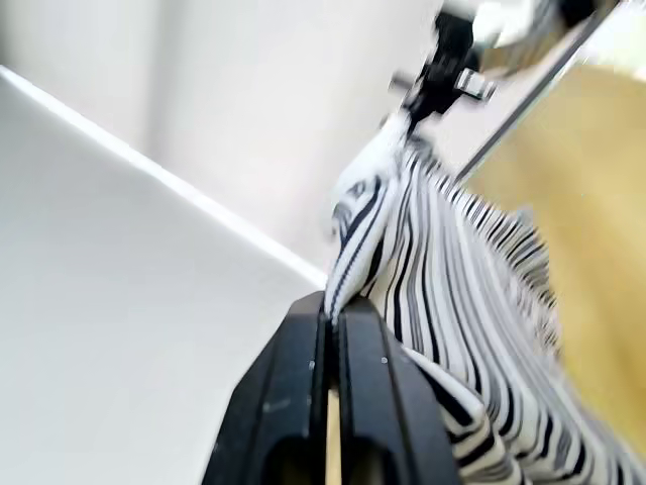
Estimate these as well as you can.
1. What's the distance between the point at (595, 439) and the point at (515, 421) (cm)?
3.2 centimeters
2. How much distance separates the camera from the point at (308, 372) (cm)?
6.2 centimeters
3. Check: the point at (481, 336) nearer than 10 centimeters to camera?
no
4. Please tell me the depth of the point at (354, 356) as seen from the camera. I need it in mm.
65 millimeters
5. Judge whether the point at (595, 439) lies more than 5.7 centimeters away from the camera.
yes
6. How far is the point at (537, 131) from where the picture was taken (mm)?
717 millimeters
